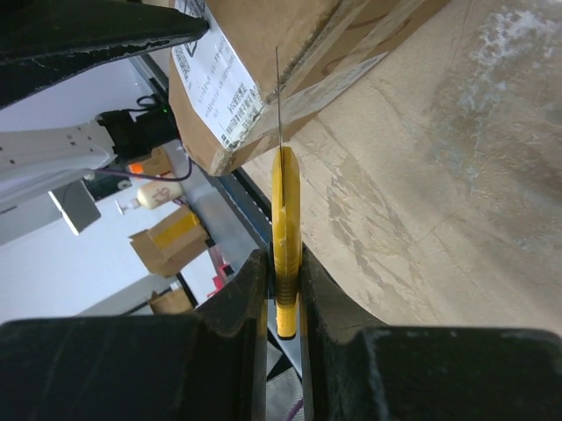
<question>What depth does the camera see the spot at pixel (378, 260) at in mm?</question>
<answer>266 millimeters</answer>
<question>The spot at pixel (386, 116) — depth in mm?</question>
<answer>182 millimeters</answer>
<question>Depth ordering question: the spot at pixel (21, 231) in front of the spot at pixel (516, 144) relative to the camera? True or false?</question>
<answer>false</answer>
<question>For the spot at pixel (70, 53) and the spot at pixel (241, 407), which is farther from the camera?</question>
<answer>the spot at pixel (70, 53)</answer>
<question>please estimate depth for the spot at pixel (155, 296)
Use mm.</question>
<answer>2514 millimeters</answer>
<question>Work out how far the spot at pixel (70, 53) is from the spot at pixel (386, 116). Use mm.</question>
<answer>142 millimeters</answer>
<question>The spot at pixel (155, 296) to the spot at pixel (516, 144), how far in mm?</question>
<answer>2679 millimeters</answer>
